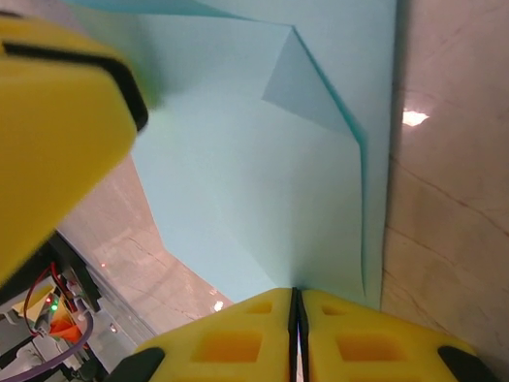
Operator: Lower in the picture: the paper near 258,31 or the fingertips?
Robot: the fingertips
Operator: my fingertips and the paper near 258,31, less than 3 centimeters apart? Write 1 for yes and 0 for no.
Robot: 0
